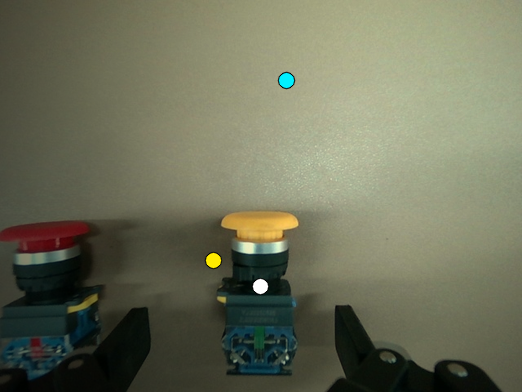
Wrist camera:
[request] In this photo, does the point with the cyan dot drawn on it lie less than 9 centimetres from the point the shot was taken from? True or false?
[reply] False.
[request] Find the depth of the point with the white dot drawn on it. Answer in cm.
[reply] 16.2 centimetres.
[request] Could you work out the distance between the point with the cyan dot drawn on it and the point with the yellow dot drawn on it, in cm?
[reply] 11.2 centimetres.
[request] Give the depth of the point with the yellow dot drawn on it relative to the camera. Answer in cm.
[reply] 18.1 centimetres.
